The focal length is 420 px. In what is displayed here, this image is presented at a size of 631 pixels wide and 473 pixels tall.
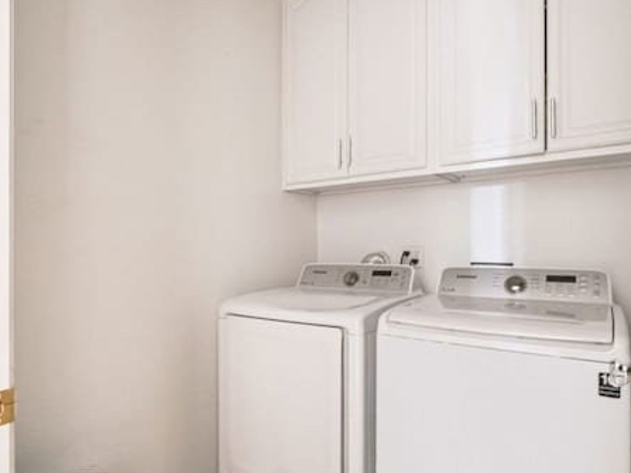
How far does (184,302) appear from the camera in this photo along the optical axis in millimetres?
1759

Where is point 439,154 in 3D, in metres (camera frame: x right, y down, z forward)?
(0.51, -0.34, 1.74)

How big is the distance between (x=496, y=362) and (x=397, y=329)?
0.31m

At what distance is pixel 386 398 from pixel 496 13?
4.84 ft

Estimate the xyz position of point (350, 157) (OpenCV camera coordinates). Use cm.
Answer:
(17, -37, 200)

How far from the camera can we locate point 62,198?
1.37m

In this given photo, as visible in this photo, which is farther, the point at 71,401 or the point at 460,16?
the point at 460,16

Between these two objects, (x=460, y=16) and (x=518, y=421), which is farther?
(x=460, y=16)

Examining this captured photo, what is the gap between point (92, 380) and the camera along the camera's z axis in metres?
1.44

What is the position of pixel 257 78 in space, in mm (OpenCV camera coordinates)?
(-295, -803, 2142)

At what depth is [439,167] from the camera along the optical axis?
174cm

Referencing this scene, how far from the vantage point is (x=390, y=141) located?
1.88 metres

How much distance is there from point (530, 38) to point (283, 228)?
1.38 m

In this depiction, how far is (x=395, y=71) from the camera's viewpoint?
1.85 metres

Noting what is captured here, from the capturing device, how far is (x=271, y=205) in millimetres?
2211

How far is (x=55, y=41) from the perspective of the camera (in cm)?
137

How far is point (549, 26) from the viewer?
1.51 meters

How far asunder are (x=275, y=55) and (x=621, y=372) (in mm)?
2030

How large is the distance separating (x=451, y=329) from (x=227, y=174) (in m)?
1.24

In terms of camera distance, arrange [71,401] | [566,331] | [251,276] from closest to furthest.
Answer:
[566,331] → [71,401] → [251,276]

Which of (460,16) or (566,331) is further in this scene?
(460,16)

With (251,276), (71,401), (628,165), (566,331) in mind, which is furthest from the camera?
(251,276)

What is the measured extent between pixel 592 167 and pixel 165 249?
176 cm
